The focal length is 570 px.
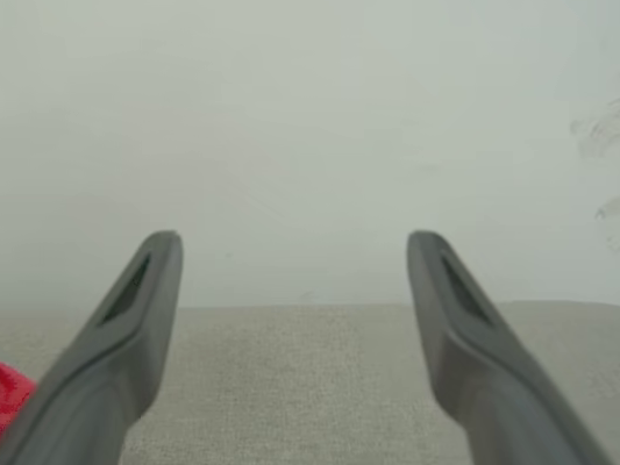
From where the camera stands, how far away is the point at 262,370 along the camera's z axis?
1.265ft

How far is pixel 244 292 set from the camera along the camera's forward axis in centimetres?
67.0

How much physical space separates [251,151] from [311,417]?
1.122ft

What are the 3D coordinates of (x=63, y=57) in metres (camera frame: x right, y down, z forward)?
(-0.256, -0.182, 0.571)

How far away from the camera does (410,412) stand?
34.5 centimetres

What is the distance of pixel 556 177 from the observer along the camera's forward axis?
63.0 cm

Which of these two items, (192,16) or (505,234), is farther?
(505,234)

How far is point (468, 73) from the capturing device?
1.928 feet

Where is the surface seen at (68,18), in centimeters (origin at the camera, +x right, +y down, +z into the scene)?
(-24.5, -21.8, 55.7)

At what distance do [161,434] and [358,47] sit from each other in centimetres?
41.9

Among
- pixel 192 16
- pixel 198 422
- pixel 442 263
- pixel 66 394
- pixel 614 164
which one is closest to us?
pixel 66 394

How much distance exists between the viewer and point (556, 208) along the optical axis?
64.3 cm

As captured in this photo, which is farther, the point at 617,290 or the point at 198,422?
the point at 617,290

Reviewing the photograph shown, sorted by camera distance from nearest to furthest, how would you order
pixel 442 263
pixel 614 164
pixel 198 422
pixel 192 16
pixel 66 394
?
1. pixel 66 394
2. pixel 442 263
3. pixel 198 422
4. pixel 192 16
5. pixel 614 164

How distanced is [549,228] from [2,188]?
0.619 metres

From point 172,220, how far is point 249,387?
313 mm

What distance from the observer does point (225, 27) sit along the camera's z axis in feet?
1.851

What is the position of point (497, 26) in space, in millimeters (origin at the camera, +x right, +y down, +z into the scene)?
(189, -209, 572)

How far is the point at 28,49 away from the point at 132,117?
124mm

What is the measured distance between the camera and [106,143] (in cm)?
60.4

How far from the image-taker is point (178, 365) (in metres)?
0.389

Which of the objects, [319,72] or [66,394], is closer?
[66,394]

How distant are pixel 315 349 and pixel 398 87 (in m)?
0.308
